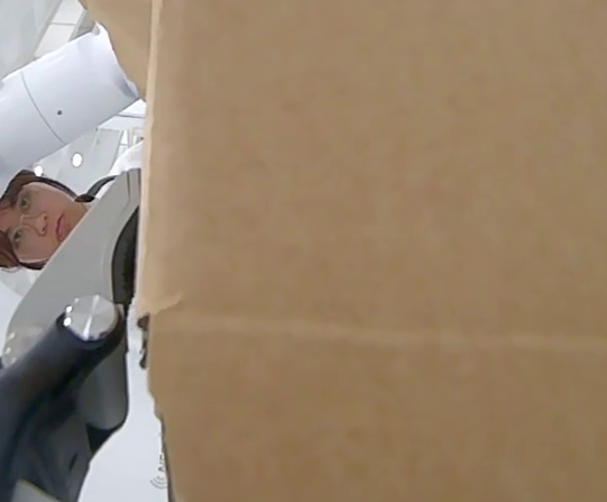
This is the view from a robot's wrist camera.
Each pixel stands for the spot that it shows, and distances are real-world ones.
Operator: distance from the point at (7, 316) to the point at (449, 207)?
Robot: Around 40.4 cm.
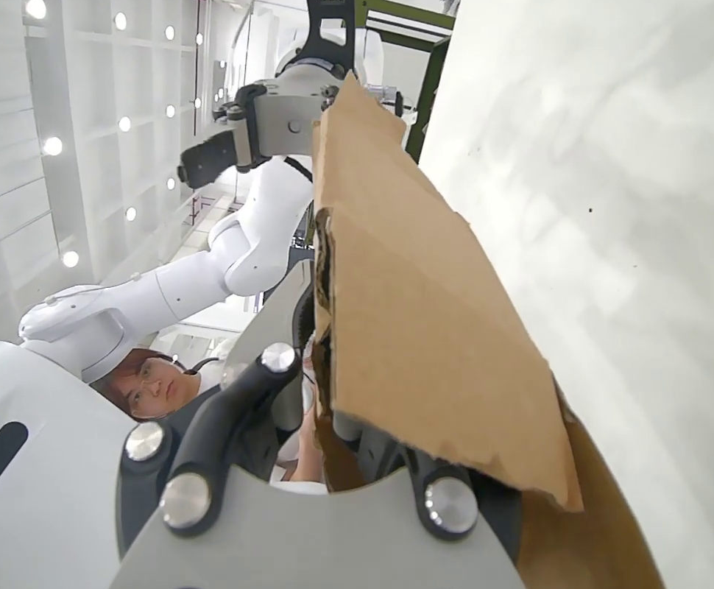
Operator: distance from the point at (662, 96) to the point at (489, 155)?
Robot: Around 20.4 cm.
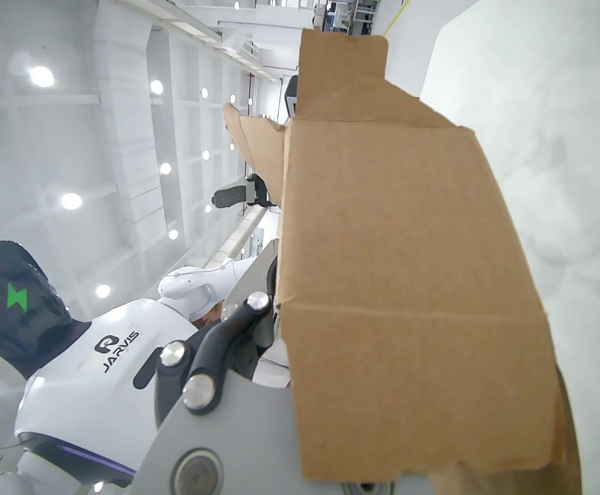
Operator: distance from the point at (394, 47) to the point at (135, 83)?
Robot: Around 422.9 cm.
